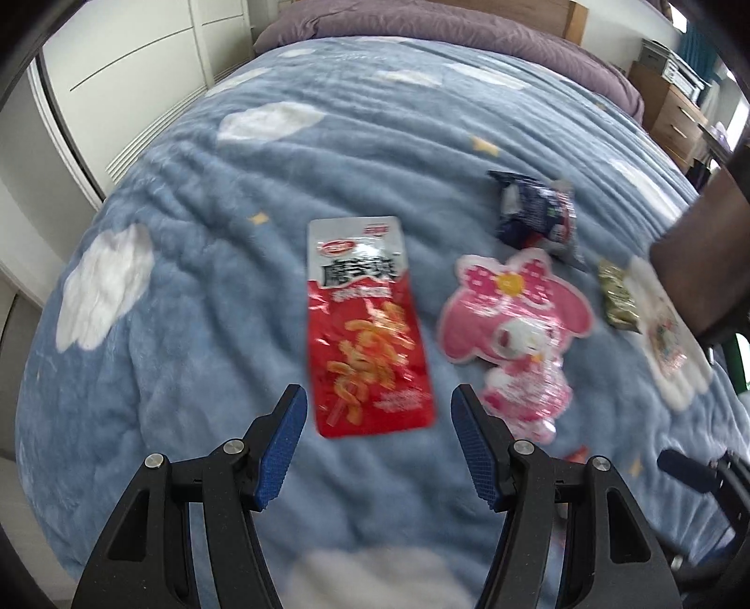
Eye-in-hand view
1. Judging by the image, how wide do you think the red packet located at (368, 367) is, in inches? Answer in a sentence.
The red packet located at (368, 367) has a width of 2.4 inches.
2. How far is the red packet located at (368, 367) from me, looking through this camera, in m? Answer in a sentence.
Along the camera's viewing axis, the red packet located at (368, 367) is 0.148 meters out.
